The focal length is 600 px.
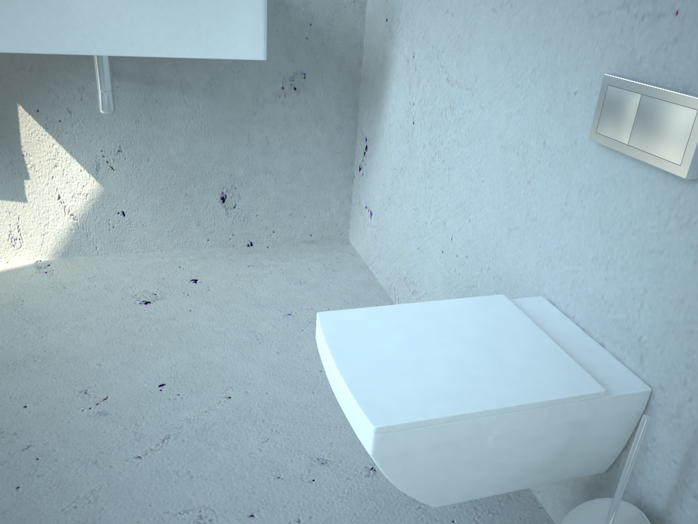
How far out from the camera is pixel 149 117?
1.86 meters

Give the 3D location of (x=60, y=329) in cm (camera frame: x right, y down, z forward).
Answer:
(-76, 18, 160)

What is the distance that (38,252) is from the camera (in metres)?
1.94

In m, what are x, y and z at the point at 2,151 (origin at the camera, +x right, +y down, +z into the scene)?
(-1.02, -0.33, 1.78)

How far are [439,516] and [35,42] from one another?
1310mm

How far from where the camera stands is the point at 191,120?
1901 mm

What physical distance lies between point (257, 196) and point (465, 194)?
91 centimetres

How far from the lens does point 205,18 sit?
1.42 meters

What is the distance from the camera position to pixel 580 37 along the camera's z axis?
3.21 feet

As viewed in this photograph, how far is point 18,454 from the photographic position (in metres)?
1.20

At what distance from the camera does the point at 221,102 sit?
1903mm

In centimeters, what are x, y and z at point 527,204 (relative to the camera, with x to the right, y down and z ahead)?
(34, -11, 115)

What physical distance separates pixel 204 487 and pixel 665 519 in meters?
0.79

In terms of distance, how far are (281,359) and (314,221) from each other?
29.6 inches

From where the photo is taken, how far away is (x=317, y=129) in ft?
6.67

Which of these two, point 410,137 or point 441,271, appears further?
point 410,137

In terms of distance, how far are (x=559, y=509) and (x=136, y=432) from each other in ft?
2.81

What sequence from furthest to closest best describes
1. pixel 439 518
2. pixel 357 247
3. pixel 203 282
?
pixel 357 247
pixel 203 282
pixel 439 518

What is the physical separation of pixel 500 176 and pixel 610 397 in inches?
20.7

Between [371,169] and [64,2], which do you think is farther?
[371,169]

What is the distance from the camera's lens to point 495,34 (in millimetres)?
1212

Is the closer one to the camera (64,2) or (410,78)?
(64,2)

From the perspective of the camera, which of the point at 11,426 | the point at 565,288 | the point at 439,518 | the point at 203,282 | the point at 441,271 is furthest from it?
the point at 203,282
